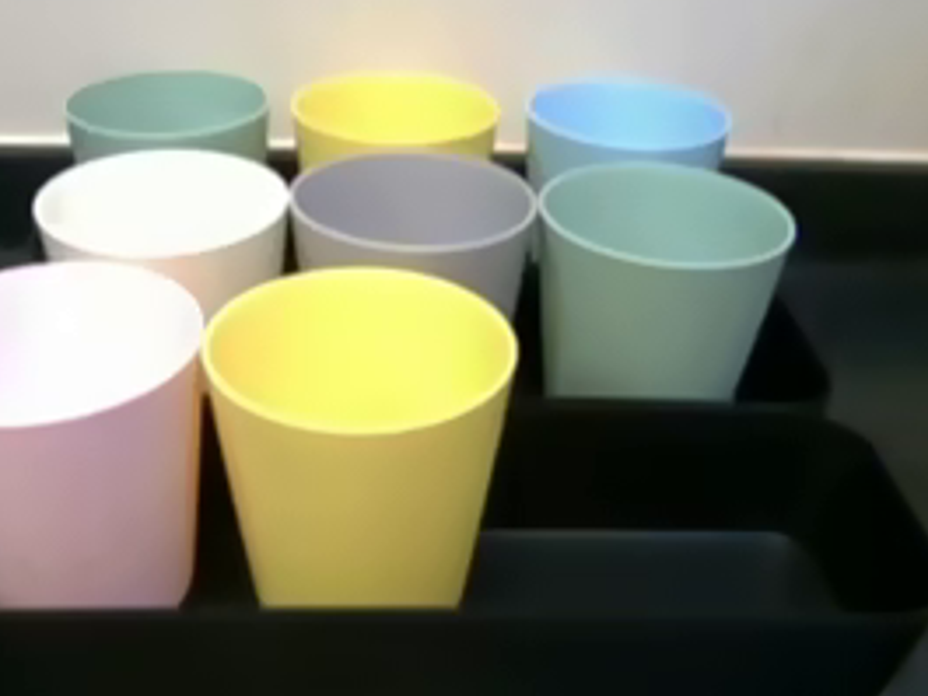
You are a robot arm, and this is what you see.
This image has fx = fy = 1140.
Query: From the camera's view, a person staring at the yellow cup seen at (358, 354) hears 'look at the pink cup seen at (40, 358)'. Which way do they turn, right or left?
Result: Left.
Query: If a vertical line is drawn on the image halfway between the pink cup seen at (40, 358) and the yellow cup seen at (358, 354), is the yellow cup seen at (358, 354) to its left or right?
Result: Right.
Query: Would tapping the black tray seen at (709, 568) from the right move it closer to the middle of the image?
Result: Yes.
